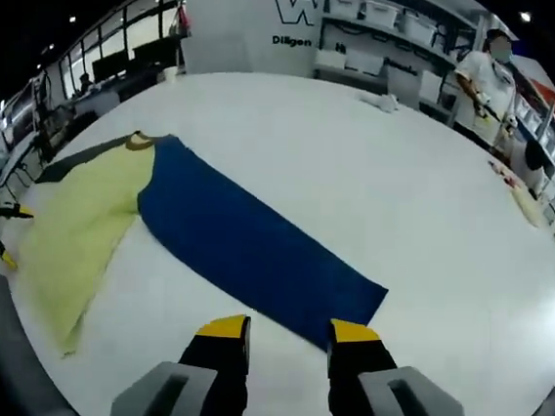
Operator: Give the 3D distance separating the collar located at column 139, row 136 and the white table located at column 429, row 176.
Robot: Roughly 64.8 centimeters
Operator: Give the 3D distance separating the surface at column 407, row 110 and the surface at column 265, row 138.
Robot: Roughly 73.7 centimeters
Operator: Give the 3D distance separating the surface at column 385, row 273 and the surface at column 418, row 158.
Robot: Roughly 34.5 centimeters
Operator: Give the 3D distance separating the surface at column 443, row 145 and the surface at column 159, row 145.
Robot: Roughly 80.3 centimeters
